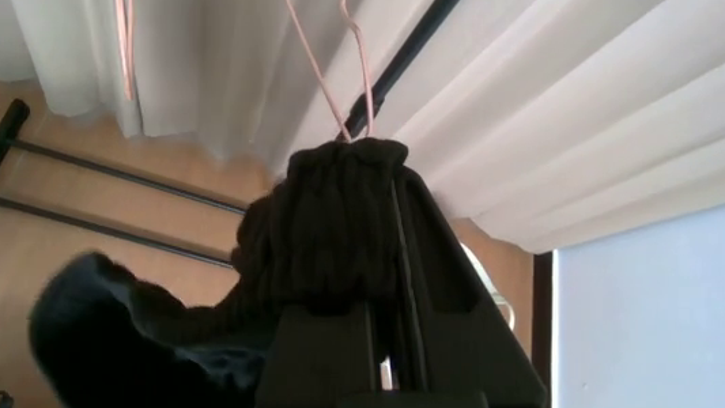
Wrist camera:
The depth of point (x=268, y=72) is 1.02 m.
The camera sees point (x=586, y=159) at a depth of 1.06 m.
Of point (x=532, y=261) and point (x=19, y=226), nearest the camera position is point (x=19, y=226).
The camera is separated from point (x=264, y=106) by 1.16 m.
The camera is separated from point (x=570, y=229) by 1.43 m.
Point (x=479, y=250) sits 1.60 m from the camera.
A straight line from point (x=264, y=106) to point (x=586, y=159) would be 0.80 m long.
